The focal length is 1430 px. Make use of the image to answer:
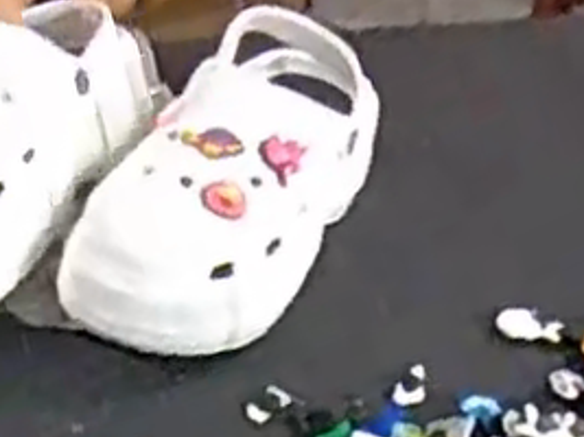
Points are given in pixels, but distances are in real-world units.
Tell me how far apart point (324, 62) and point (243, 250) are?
0.154m

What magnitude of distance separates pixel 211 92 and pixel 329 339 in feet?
0.491

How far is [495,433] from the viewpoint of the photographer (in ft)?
2.423

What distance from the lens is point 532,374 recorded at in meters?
0.785

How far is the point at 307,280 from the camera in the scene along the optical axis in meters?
0.795

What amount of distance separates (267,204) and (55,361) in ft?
0.461

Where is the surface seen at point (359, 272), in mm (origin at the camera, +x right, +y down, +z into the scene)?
(39, 31, 824)

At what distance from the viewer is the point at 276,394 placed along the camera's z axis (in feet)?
2.464

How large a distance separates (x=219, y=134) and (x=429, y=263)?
162 mm

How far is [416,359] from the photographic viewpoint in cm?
78.4

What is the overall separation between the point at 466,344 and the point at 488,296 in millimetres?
42

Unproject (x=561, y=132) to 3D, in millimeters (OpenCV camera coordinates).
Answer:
(179, -57, 972)

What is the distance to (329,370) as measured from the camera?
2.530ft

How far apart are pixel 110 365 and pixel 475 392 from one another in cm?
19.7

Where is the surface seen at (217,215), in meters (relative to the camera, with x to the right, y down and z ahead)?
(-0.038, -0.002, 0.737)

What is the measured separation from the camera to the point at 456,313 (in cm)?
81.4

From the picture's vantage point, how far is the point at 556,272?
857 millimetres

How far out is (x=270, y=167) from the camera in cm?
75.7
